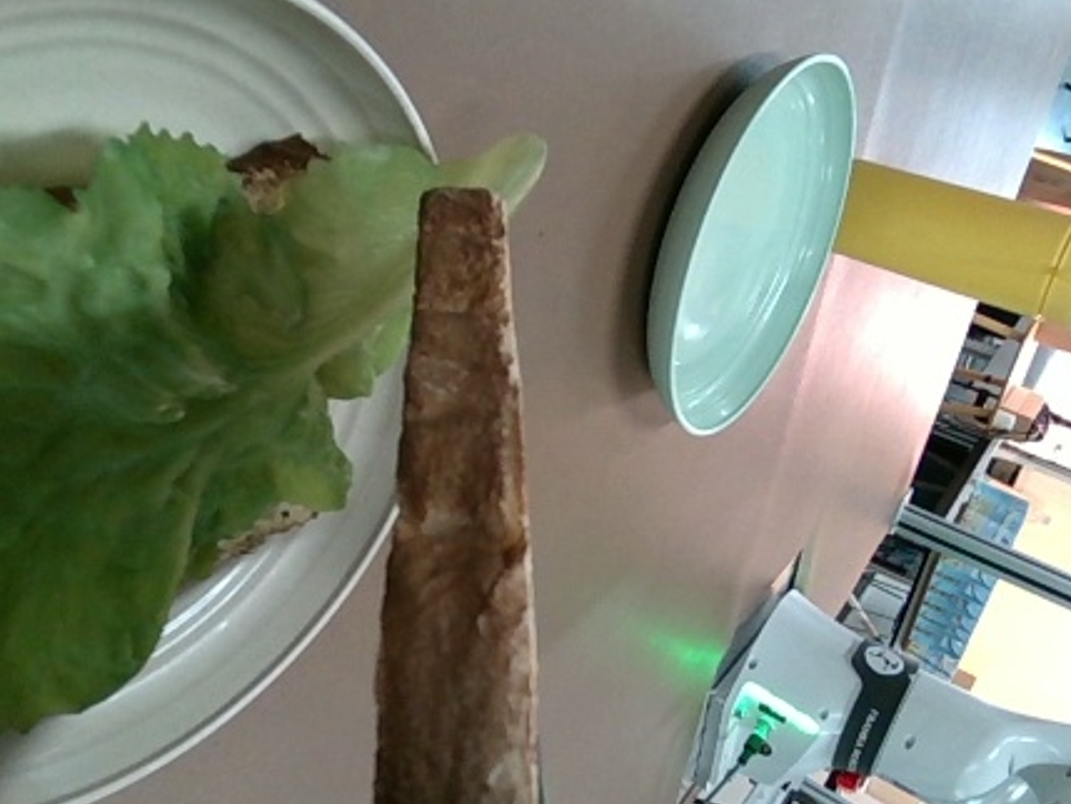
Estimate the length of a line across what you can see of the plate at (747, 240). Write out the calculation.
Physical size ≈ 18.8 cm
Edge pixels: (677, 418), (822, 54)
Size in pixels = √((822 − 677)² + (418 − 54)²) = 392 px
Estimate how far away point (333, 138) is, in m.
0.25
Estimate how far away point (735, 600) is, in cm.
85.5
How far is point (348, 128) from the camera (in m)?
0.25
